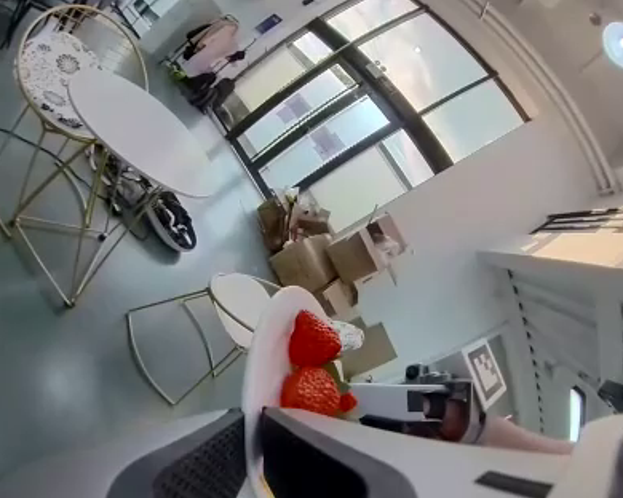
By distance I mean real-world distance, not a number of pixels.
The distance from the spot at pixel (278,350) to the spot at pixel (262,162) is 14.1 feet.
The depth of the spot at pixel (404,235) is 11.3 feet.
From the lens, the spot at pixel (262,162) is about 13.3 feet away.
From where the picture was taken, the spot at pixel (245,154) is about 13.4 feet away.
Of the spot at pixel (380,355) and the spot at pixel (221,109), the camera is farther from the spot at pixel (221,109).
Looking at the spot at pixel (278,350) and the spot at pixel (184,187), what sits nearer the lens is the spot at pixel (278,350).
